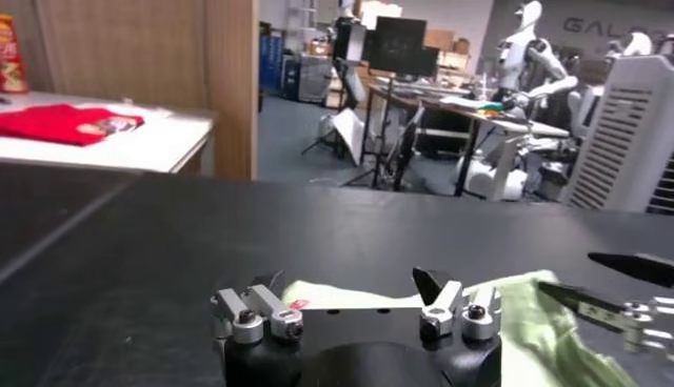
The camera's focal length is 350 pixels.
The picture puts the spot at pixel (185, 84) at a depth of 4.3 ft.
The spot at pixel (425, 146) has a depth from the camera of 13.6 ft.
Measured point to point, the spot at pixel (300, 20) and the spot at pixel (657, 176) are 22.6 ft apart.
